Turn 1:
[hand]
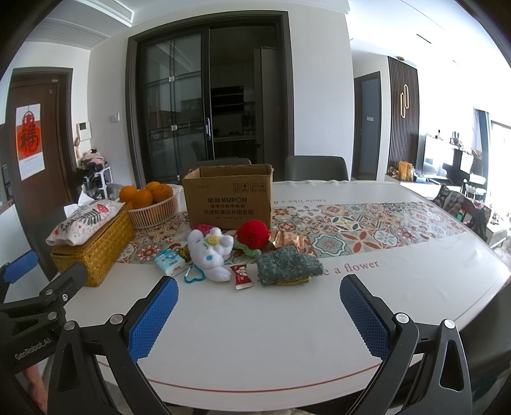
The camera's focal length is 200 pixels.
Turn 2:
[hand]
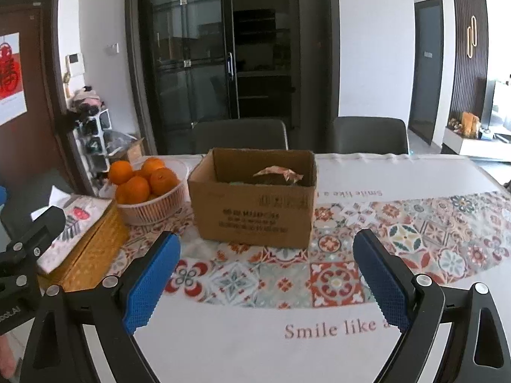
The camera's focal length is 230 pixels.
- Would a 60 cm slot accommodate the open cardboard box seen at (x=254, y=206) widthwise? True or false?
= true
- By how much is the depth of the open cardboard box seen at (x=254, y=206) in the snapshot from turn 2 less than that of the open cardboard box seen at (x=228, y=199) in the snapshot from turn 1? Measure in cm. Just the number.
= 9.1
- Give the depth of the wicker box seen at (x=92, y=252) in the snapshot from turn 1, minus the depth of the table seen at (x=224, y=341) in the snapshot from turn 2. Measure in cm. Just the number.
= 4.7
